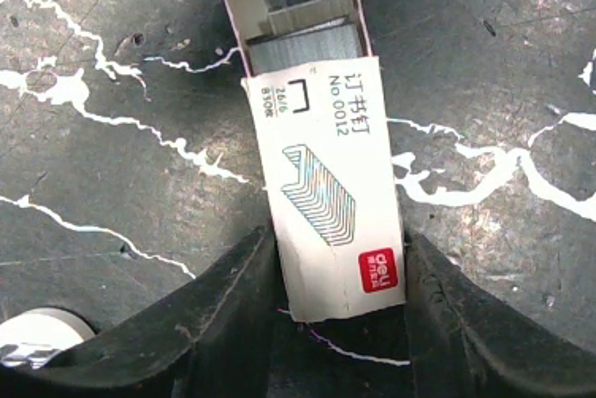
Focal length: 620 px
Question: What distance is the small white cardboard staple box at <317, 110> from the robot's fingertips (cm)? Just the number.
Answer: 3.6

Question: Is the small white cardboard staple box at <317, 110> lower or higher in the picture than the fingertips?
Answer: higher

